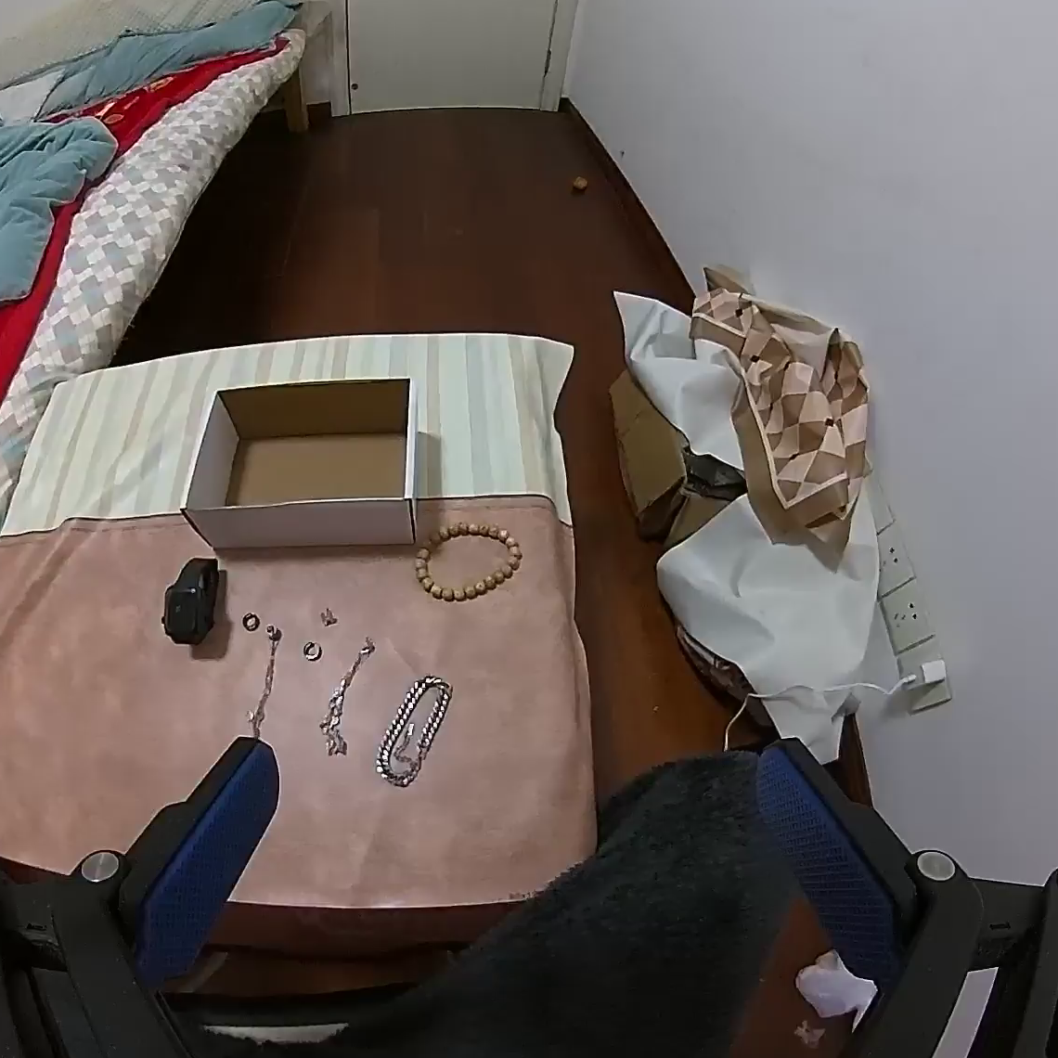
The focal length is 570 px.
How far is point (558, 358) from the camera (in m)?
0.602
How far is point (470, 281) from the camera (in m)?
1.246
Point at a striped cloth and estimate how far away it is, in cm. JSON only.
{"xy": [116, 435], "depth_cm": 47.4}
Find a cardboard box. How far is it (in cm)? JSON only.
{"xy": [652, 469], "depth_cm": 87.6}
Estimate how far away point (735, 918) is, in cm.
28.0
